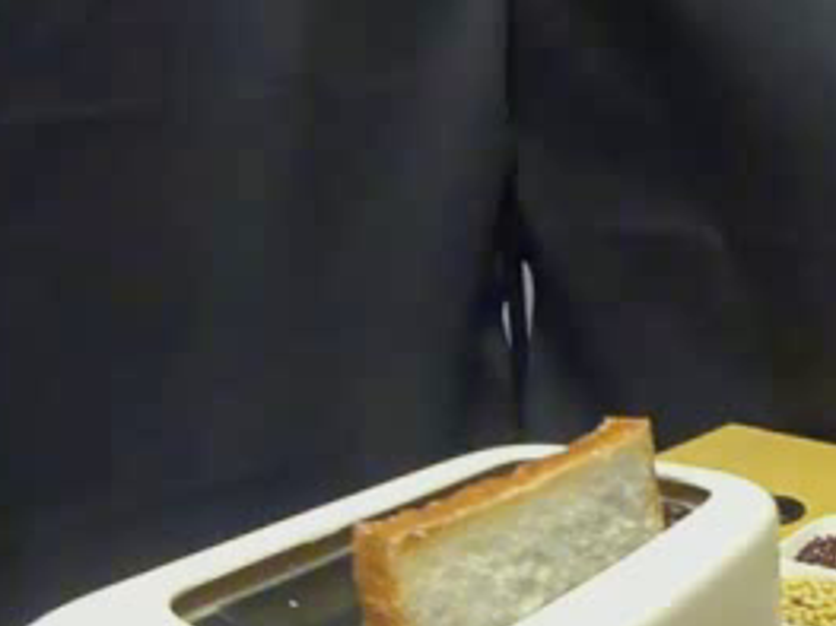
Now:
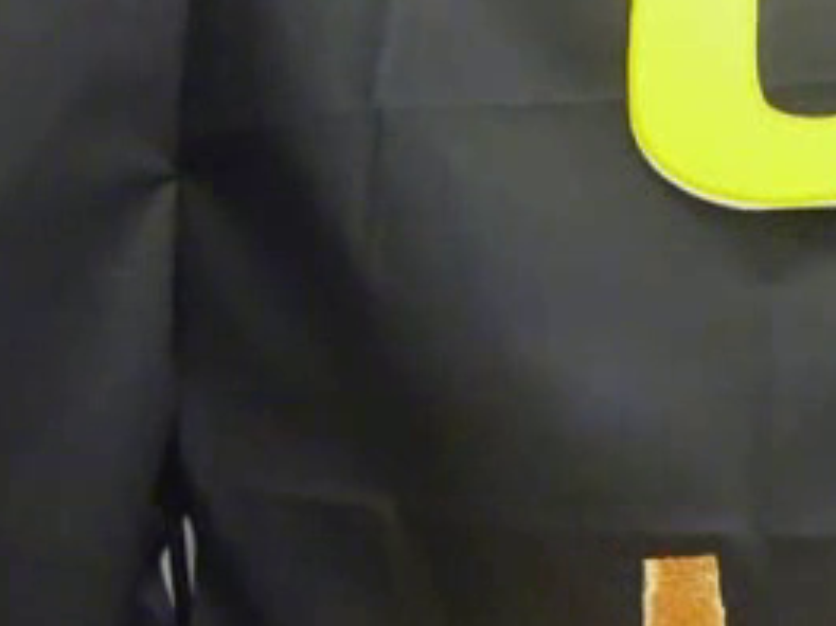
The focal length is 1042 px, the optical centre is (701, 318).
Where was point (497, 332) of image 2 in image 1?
[823, 60]
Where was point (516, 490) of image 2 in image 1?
out of view
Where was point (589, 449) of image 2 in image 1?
out of view
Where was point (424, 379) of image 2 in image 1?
[752, 112]
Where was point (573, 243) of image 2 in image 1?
out of view
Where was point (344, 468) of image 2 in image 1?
[677, 208]
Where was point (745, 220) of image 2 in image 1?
out of view
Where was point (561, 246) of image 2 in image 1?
out of view
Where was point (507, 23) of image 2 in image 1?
out of view
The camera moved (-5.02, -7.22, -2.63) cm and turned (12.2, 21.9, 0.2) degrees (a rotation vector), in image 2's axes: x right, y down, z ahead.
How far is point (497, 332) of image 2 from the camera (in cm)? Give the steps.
In image 1: (823, 60)
Lens distortion: too large to triangulate
Depth: about 82.1 cm
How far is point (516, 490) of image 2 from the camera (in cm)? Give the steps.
In image 1: out of view, so can't triangulate
Depth: about 81.6 cm
